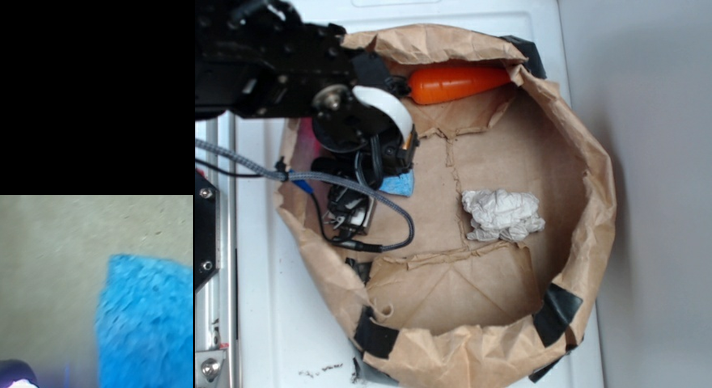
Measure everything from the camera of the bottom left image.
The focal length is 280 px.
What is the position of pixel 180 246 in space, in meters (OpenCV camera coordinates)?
(0.025, -0.013, 0.079)

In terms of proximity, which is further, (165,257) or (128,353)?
(165,257)

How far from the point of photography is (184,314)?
5.7cm

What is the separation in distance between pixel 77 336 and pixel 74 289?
1.4 cm

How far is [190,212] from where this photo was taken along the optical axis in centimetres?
7.9

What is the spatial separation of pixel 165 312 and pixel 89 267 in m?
0.033

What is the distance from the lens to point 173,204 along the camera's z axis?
0.080 metres

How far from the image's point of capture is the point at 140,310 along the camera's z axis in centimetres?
6.1

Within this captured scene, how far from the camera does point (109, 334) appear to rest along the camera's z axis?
0.203 ft

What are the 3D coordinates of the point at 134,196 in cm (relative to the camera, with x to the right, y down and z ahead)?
(1.1, -2.9, 8.3)

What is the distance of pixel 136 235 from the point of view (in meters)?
0.082

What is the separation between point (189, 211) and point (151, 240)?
15mm

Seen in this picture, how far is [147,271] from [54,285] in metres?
0.034

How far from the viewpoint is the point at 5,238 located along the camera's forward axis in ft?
0.294

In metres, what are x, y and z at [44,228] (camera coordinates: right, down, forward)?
(-0.016, -0.019, 0.088)

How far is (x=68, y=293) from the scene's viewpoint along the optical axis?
0.085 metres

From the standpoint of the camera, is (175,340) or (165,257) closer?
(175,340)

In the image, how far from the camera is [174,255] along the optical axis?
80mm

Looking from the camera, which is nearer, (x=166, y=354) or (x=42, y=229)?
(x=166, y=354)
